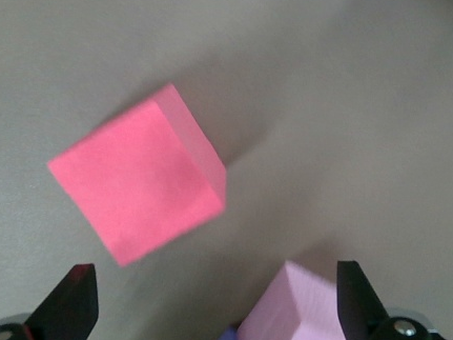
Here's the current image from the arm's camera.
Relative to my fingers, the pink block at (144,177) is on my left.
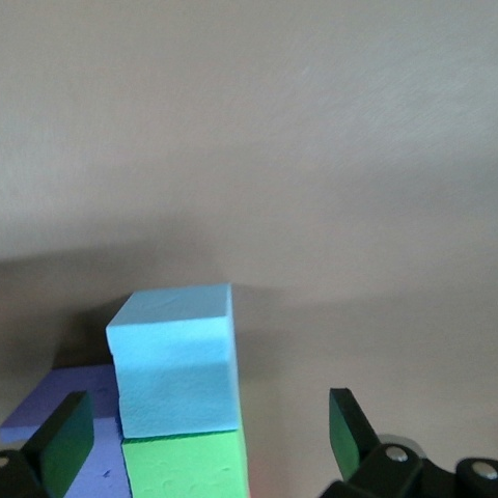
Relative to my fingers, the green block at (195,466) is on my left.
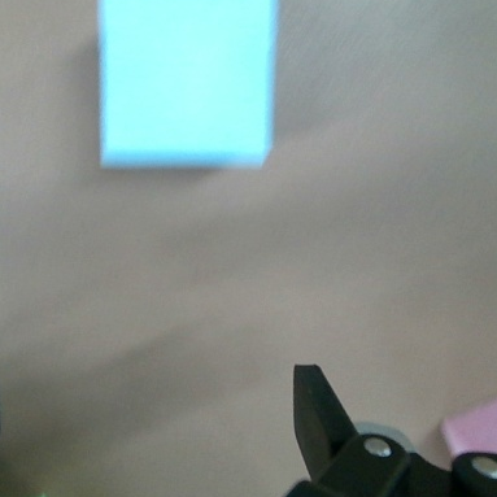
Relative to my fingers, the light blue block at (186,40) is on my right.
